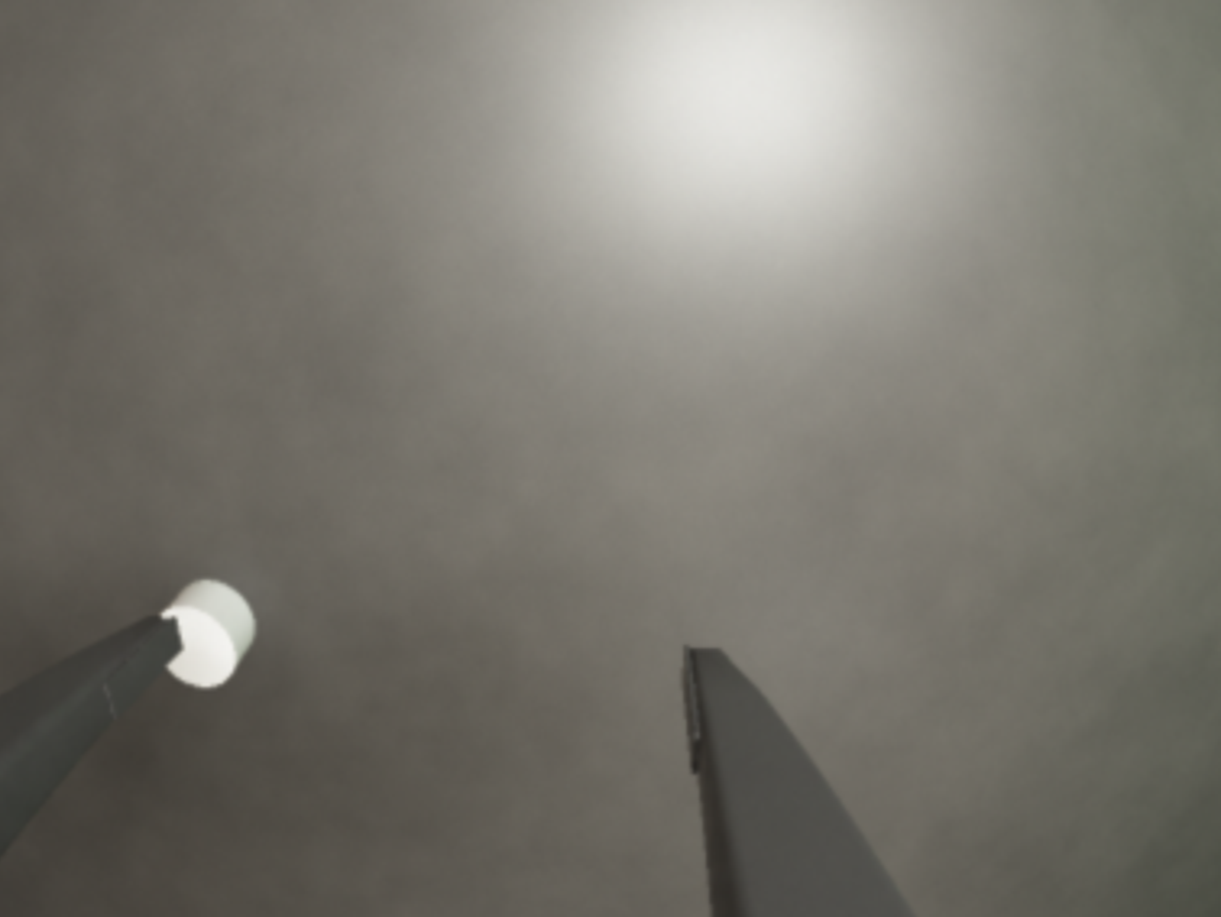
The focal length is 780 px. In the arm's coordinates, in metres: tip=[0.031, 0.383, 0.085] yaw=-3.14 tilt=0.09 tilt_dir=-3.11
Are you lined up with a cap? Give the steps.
Cap: pixel (212, 633)
Going straight down, the gripper lands at: (453, 517)
Gap right in the picture ≈ -0.070 m
Gap up in the picture ≈ -0.029 m
Picture right, in the arm's axes = (cos(yaw), sin(yaw)) = (cos(-3.14), sin(-3.14)) = (-1.000, -0.002)
Picture up, in the arm's axes = (-sin(yaw), cos(yaw)) = (0.002, -1.000)
Move = gap right * picture right + gap up * picture up = -0.070 * (-1.000, -0.002) + (-0.029) * (0.002, -1.000) = (0.070, 0.029) m
Goal = tip + move = (0.031, 0.383) + (0.070, 0.029) = (0.101, 0.412) m
Distance to move = sqrt(0.070^2 + 0.029^2) = 0.076 m
Lined up (within 0.02 m)? 0.076 >= 0.02, so no
